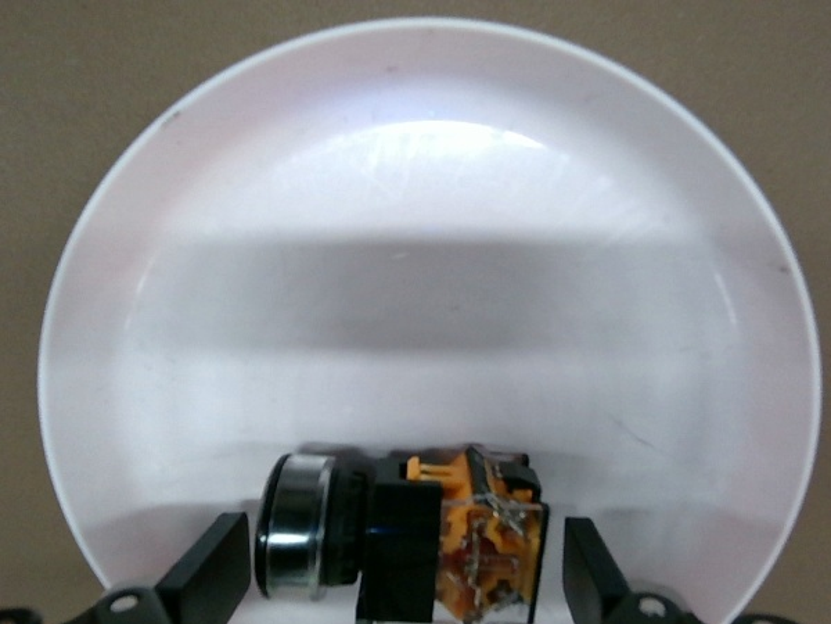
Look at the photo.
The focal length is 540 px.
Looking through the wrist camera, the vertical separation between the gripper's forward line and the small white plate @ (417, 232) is 8.8 centimetres up.
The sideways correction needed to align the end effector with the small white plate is 0.3 centimetres right.
